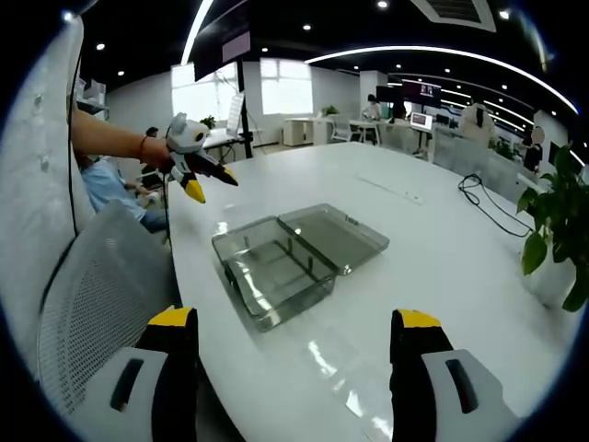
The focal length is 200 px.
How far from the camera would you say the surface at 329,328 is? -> 7.9 in
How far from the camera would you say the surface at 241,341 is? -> 7.4 in
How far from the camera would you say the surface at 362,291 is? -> 9.6 in
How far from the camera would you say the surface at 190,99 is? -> 138.6 in
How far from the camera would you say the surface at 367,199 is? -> 18.7 in
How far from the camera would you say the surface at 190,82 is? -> 129.3 in
